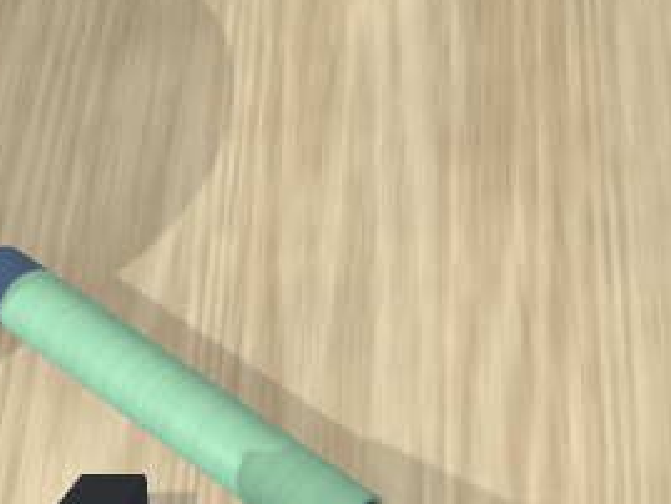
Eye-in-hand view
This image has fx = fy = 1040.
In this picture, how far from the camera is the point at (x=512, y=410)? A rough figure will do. 210 millimeters
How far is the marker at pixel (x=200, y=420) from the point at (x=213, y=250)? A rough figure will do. 50 millimeters
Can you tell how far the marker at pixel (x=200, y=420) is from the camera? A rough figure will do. 212 millimeters
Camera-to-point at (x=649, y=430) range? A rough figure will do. 199 millimeters
